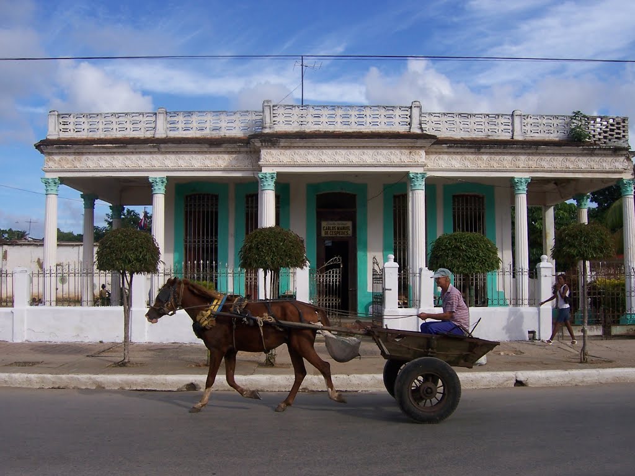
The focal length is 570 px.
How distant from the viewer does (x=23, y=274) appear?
13406mm

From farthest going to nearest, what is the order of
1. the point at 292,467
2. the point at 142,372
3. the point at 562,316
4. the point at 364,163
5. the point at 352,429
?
the point at 364,163
the point at 562,316
the point at 142,372
the point at 352,429
the point at 292,467

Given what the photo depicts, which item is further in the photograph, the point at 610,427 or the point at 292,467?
the point at 610,427

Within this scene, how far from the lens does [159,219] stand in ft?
52.2

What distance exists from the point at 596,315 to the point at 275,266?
375 inches

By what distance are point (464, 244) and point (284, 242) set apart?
414cm

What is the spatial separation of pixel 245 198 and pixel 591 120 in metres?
10.6

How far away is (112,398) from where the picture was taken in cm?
802

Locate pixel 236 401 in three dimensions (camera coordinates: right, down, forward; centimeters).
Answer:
(-109, 222, 776)

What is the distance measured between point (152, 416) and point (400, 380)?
2.98 meters

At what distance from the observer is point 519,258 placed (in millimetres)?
16125

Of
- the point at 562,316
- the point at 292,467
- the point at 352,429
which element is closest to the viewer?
the point at 292,467

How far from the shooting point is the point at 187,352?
12094mm

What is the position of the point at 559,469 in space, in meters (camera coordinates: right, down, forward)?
(2.02, 1.94, 4.79)

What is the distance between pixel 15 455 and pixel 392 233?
1416 cm

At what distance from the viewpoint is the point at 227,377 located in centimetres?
705

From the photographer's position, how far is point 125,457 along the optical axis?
513cm

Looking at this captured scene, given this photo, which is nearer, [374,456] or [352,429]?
[374,456]

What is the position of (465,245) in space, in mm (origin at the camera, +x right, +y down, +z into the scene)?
(3162, 166, 12258)

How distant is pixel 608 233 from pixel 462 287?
540 centimetres

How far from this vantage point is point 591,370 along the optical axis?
31.0 feet

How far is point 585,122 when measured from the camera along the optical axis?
16.5 metres

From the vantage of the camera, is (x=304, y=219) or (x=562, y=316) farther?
(x=304, y=219)
